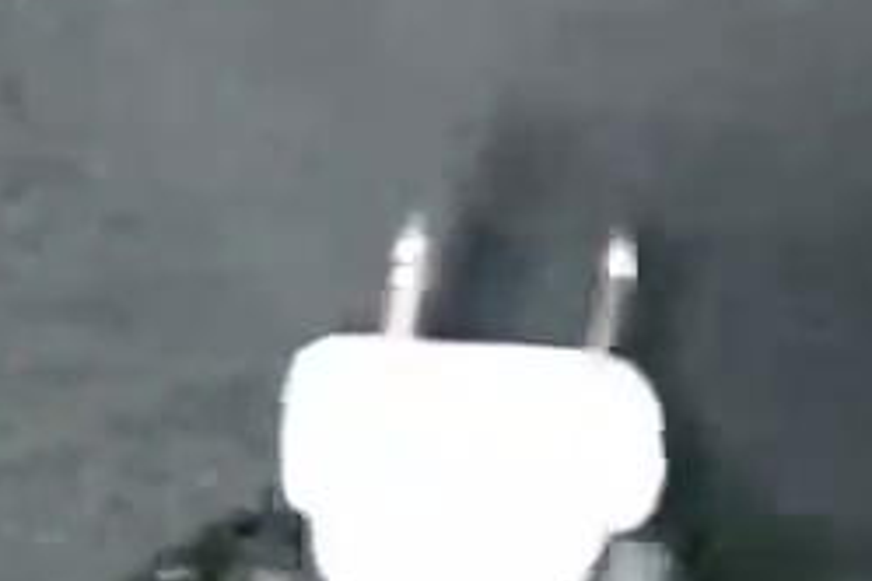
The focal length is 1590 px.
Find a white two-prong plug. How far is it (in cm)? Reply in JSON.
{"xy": [464, 477], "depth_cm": 10.6}
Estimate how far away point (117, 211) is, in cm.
10.4
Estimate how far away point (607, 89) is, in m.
0.097
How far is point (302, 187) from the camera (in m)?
0.102
